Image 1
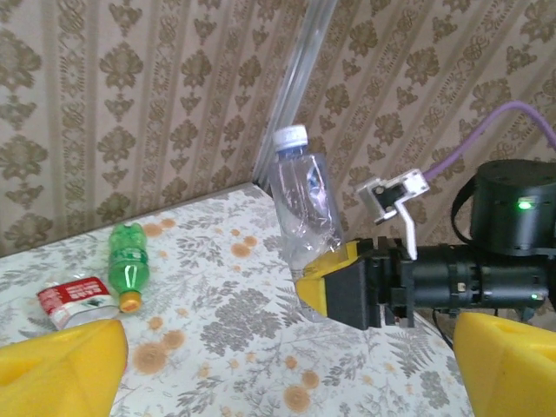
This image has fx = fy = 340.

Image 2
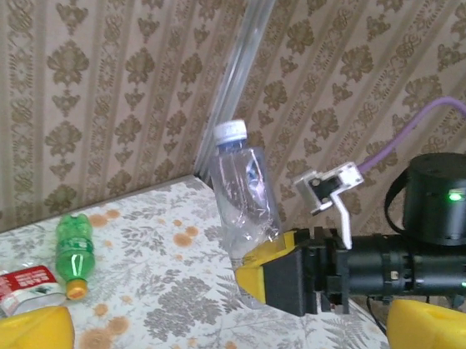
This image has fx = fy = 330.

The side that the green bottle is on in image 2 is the left.
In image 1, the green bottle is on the left.
